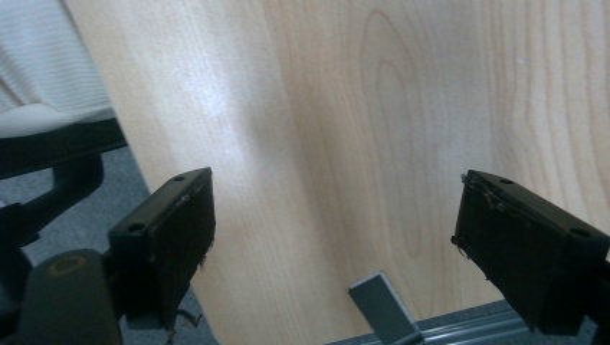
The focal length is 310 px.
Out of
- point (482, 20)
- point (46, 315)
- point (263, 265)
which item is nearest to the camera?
point (46, 315)

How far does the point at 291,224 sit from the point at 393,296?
0.236 feet

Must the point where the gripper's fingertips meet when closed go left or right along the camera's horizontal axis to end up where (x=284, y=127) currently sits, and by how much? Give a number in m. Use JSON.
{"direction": "left", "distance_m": 0.019}

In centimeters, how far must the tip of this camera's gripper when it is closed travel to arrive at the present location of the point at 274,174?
4.9

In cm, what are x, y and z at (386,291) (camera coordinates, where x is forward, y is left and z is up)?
(17.4, -4.6, -6.6)

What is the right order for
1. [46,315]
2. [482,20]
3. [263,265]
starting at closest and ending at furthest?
[46,315] → [482,20] → [263,265]

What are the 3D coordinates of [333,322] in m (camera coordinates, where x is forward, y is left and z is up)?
(0.180, -0.017, -0.087)

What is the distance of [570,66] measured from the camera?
145mm

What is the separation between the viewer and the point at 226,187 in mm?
156

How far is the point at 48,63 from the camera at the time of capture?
187 millimetres

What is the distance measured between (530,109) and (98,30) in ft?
0.663

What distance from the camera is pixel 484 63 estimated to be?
144 mm

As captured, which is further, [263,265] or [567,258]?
[263,265]

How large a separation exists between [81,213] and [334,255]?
2.812 feet

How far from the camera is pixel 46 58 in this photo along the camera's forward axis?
18.6 cm

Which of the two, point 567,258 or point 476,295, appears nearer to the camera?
point 567,258

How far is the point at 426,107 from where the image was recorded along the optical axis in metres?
0.148

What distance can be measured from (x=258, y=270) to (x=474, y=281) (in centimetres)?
12.1

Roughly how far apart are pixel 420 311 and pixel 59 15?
0.264m

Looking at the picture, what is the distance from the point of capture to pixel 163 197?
77mm

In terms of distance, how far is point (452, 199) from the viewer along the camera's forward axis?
16.2 centimetres

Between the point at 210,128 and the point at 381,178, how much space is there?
0.087m

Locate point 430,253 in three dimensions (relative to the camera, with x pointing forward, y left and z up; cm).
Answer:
(17.0, -6.9, -4.5)

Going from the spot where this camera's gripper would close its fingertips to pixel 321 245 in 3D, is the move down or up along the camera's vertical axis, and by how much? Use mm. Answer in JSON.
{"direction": "down", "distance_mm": 32}

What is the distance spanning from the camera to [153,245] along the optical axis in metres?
0.064

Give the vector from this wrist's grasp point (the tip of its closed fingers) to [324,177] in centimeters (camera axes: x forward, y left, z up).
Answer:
(4.4, -0.1, 0.4)
